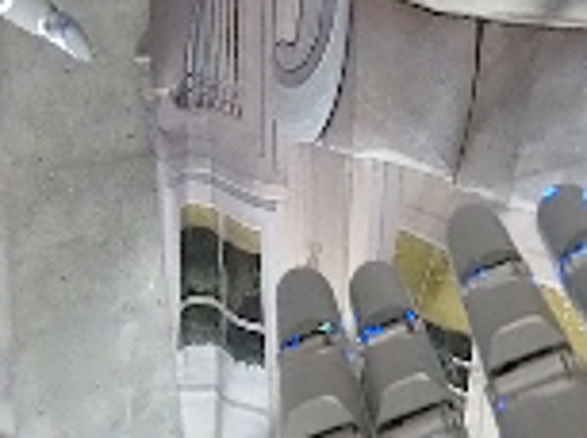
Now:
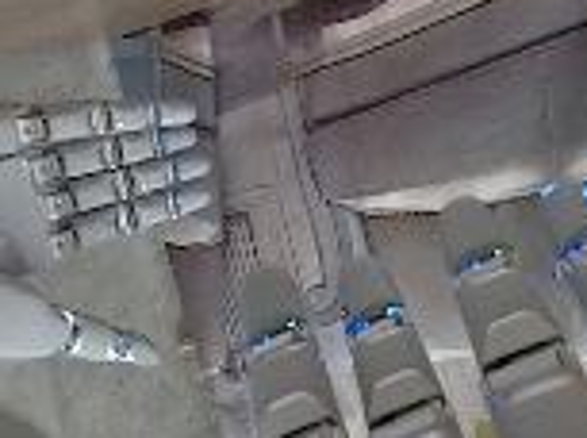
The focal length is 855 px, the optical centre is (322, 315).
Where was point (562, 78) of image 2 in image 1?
out of view
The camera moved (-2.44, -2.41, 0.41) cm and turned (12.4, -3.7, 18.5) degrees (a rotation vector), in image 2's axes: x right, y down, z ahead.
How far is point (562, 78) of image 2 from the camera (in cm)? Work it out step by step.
In image 1: out of view, so can't triangulate
Depth ~ 76.1 cm
